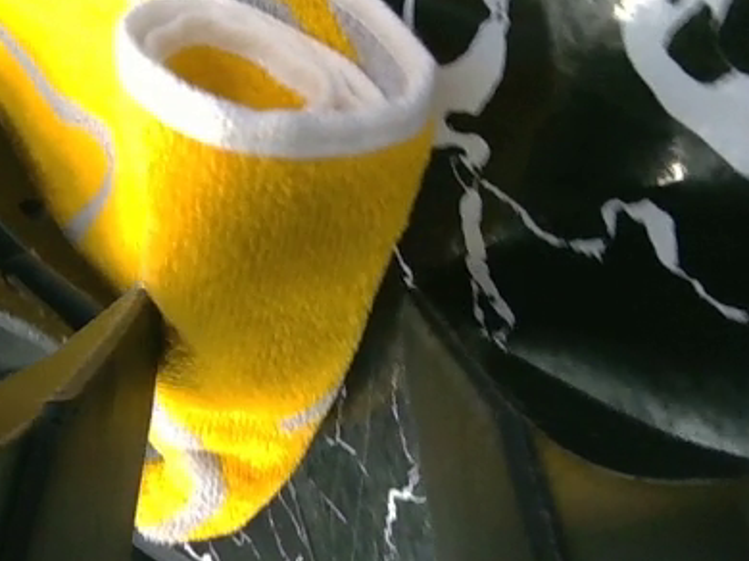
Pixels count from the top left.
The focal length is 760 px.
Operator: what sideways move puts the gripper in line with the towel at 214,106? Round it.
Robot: left: 1 centimeter
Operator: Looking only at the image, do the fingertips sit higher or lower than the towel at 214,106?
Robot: lower
